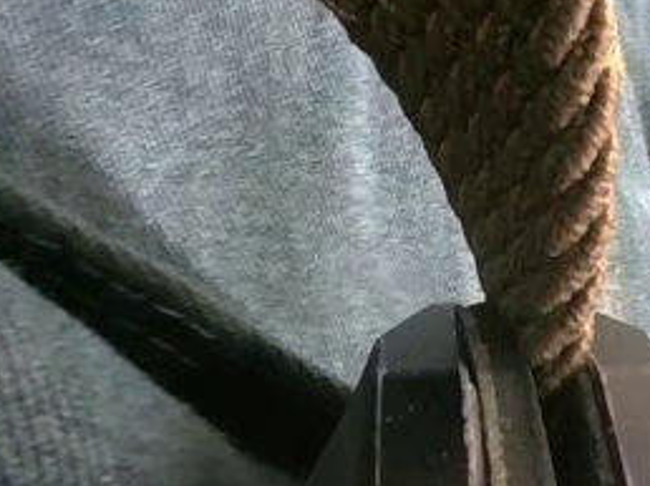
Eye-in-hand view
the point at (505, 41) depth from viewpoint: 0.069 m
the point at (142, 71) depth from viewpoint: 0.115 m
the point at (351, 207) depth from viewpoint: 0.138 m
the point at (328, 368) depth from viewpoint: 0.126 m
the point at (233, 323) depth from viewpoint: 0.107 m
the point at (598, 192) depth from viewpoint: 0.070 m
